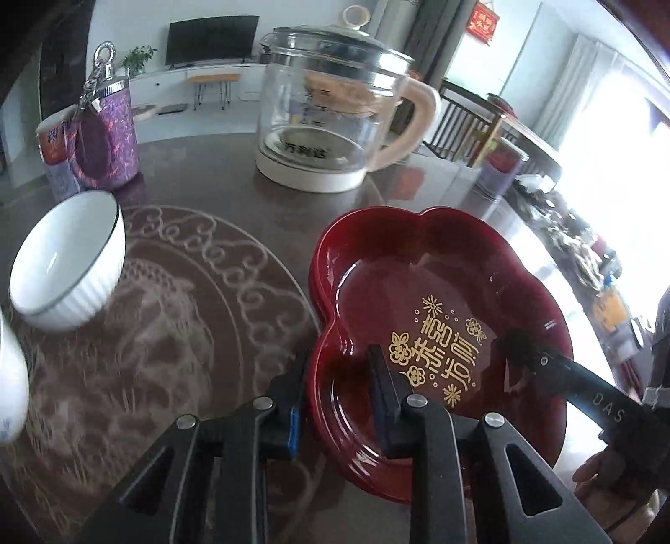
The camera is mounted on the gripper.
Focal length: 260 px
**Question:** Looking at this photo, what's the depth of the spot at pixel column 454, row 124?
**Answer:** 160.2 cm

**Question:** Measure the spot at pixel column 341, row 299 to the spot at pixel column 454, row 124, straight line.
**Answer:** 216.0 cm

**Question:** What's the z-distance of the spot at pixel column 429, row 245 from the camera?
**Answer:** 16.8 cm

